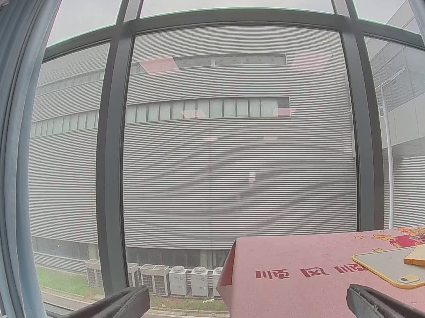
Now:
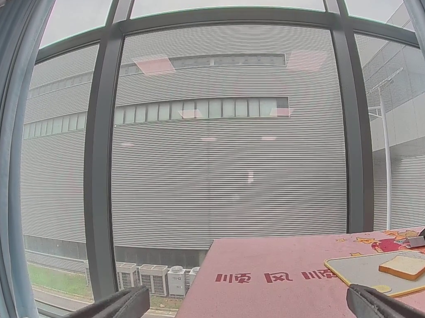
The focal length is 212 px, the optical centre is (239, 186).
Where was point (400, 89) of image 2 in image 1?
[406, 90]
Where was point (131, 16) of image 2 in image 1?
[141, 15]
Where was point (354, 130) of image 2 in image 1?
[364, 131]
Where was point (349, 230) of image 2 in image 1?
[360, 228]
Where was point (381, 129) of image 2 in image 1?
[384, 128]
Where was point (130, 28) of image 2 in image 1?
[140, 27]
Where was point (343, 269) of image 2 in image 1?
[372, 263]
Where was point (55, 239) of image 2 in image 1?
[64, 240]
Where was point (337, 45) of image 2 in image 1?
[346, 47]
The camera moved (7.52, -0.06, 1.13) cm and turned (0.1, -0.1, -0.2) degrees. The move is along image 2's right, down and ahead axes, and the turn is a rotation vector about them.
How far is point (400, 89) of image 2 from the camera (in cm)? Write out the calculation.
Match in image 1: (406, 90)
Lens distortion: too large to triangulate
Depth ≈ 109.8 cm
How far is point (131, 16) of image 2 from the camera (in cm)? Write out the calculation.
Match in image 1: (141, 15)
Lens distortion: too large to triangulate
Depth ≈ 118.1 cm
